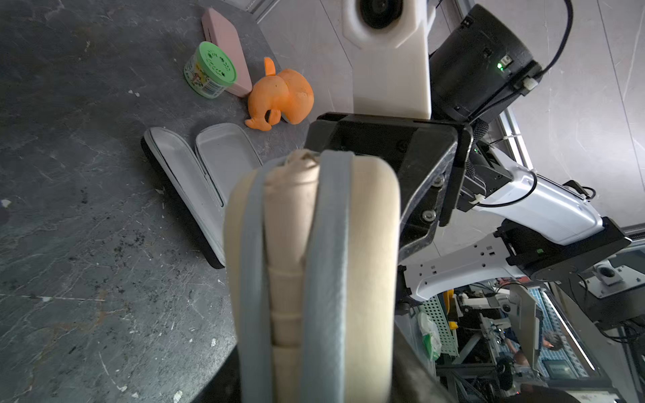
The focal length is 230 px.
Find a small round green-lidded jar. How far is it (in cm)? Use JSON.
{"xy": [209, 69], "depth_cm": 35.1}
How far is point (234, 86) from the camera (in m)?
0.437
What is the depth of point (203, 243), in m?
0.260
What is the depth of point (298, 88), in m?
0.537
